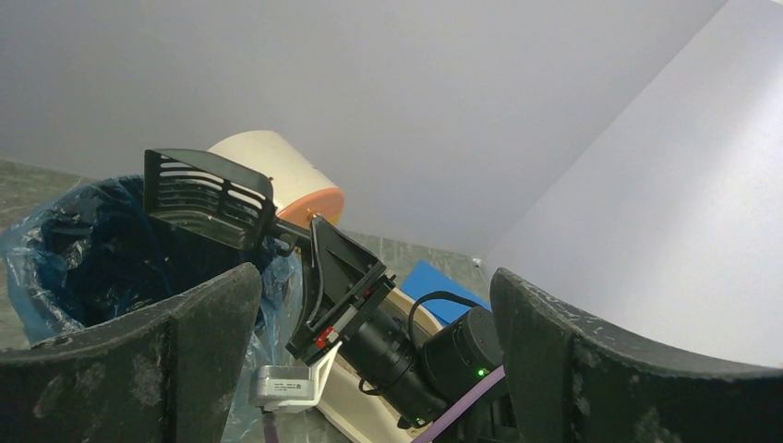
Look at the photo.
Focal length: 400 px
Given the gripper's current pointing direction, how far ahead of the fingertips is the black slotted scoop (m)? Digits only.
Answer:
0.173
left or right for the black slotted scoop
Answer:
left
